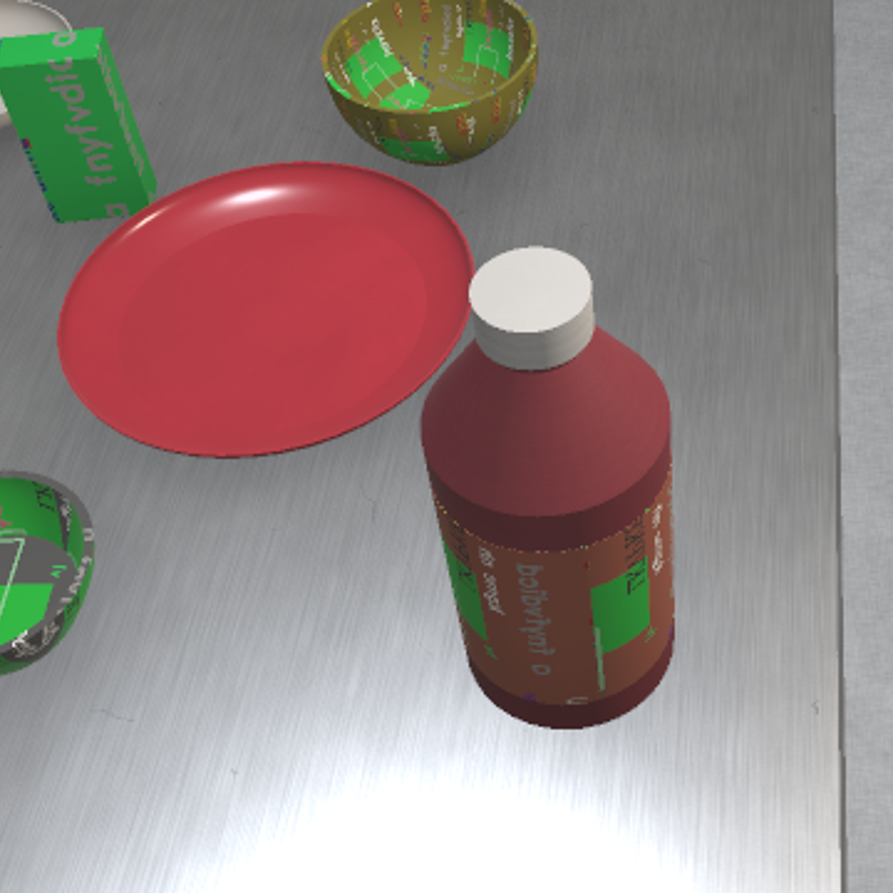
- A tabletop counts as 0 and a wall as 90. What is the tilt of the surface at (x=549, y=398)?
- 56°
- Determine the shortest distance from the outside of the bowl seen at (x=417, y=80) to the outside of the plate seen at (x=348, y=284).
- 0.9 centimeters
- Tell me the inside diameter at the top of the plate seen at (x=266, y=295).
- 15.9 centimeters
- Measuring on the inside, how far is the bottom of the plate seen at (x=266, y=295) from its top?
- 1.1 centimeters
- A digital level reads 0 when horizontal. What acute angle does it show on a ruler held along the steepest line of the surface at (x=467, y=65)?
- 53°
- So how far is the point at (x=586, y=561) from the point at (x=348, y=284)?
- 23.6 centimeters
